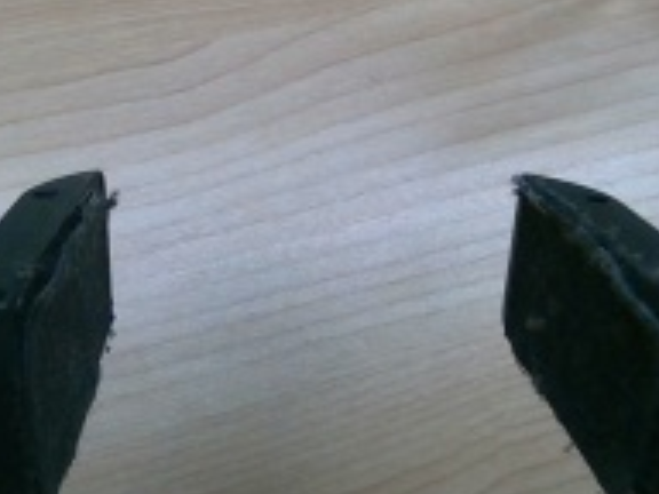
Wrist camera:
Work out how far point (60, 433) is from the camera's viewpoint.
7.9 centimeters
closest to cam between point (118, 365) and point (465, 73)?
point (118, 365)
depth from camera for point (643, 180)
17.4 centimeters
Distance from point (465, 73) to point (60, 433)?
13.5 centimeters
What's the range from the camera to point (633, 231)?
8.8 centimeters
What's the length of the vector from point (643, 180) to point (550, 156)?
2.0 centimeters
